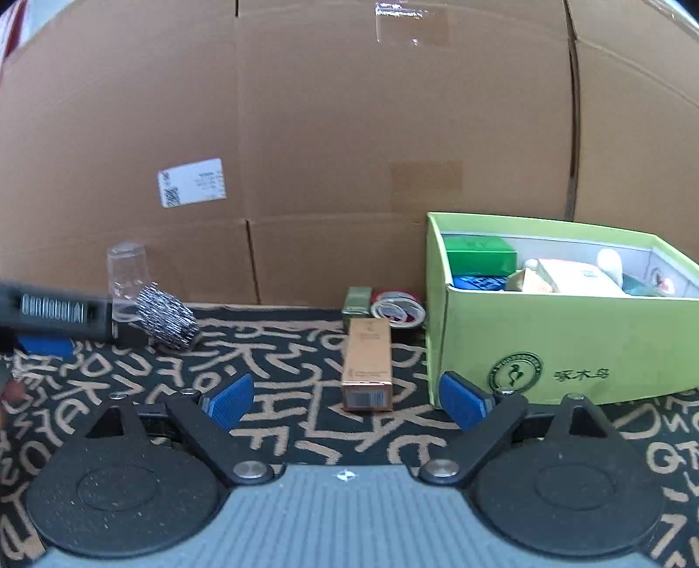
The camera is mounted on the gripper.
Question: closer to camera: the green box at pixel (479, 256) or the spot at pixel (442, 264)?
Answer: The spot at pixel (442, 264) is the nearer one.

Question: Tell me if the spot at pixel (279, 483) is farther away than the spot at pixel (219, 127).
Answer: nope

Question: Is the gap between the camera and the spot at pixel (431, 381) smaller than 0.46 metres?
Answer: yep

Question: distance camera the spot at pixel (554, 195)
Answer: 0.286 metres, roughly.

